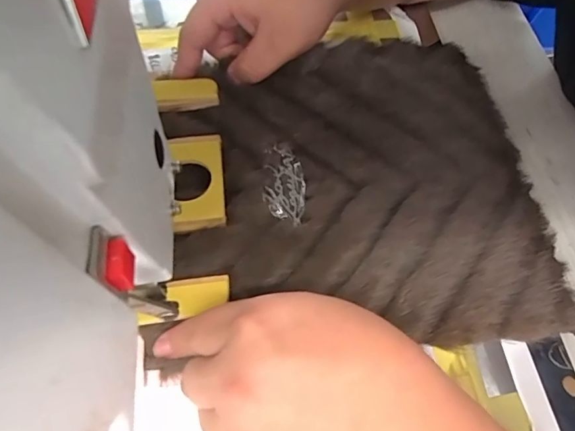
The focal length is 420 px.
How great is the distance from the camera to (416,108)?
1.038 feet

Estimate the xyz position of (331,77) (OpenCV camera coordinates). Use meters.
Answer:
(0.035, -0.108, 0.330)

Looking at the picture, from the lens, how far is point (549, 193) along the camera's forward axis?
0.321 metres

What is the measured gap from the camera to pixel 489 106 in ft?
1.097

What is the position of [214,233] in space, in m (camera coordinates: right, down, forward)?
(-0.045, 0.011, 0.271)

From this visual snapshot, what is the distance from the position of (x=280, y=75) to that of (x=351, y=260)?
0.517 ft

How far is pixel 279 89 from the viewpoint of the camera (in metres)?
0.333

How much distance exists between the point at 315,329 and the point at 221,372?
4.5 centimetres

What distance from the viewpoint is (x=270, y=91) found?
334mm

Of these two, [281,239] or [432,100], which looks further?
[432,100]

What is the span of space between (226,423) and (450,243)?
0.564 feet

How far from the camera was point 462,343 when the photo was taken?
0.792ft

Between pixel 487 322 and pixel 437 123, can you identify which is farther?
pixel 437 123

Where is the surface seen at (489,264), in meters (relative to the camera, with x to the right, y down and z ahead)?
(0.127, 0.031, 0.257)

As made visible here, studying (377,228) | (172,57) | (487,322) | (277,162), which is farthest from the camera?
(172,57)

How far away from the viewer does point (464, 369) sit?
243mm

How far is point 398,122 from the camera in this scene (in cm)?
31.3

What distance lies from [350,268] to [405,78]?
16.2cm

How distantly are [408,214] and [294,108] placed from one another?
12.0 centimetres

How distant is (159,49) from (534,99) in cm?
34.4

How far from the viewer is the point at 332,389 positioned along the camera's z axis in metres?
0.177

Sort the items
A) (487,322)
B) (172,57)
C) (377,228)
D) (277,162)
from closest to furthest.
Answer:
1. (487,322)
2. (377,228)
3. (277,162)
4. (172,57)

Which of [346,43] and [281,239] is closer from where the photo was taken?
[281,239]
